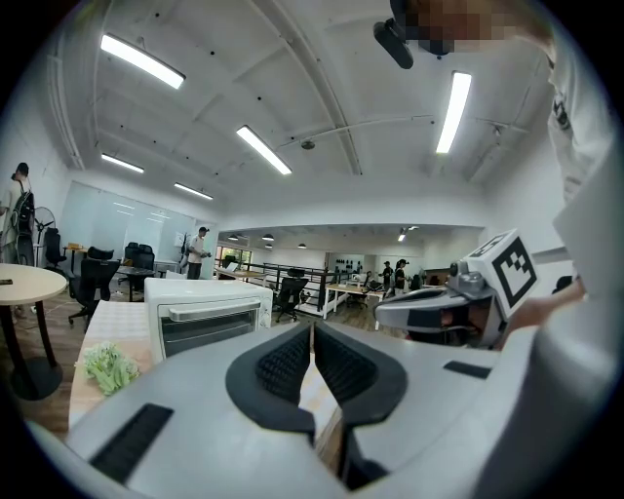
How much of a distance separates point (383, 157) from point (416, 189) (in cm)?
102.0

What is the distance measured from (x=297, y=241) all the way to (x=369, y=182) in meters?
3.146

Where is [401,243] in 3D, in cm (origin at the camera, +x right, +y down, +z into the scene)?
(323.5, -27.3, 482.3)

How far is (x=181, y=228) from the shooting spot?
13.186 feet

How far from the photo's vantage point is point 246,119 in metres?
2.107

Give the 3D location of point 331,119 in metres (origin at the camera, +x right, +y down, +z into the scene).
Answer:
(0.320, -2.125, 1.905)

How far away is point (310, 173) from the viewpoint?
366.7cm

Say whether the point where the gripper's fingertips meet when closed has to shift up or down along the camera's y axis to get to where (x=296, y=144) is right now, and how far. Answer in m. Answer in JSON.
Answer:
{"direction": "up", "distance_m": 2.291}

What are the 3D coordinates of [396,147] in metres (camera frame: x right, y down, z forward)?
(1.664, -2.022, 2.304)

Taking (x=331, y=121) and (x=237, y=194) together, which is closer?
(x=331, y=121)

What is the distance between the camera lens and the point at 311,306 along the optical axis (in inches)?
146.14

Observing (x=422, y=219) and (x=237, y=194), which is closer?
(x=422, y=219)

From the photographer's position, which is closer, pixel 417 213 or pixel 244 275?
pixel 417 213

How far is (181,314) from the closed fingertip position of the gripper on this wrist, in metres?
0.359

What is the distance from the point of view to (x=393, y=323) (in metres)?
0.138

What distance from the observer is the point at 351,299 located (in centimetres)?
469.3

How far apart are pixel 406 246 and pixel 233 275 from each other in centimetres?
553.0

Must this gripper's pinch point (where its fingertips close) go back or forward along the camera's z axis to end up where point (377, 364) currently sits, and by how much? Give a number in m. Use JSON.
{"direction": "back", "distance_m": 0.056}

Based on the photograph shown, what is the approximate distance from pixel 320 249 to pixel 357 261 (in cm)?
140.6

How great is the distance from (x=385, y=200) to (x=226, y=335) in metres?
3.522

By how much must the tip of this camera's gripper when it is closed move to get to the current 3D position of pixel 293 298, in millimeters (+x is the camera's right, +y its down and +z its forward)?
(-347, 895, 2706)

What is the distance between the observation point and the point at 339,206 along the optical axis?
3409 mm

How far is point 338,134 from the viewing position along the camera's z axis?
2.229 metres

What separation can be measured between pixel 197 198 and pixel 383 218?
19.517 feet

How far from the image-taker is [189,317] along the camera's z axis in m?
0.279

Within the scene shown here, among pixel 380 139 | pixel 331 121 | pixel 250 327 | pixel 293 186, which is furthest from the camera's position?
pixel 293 186

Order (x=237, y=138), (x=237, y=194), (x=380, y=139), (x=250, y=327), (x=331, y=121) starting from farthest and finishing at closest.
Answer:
(x=237, y=194), (x=237, y=138), (x=380, y=139), (x=331, y=121), (x=250, y=327)
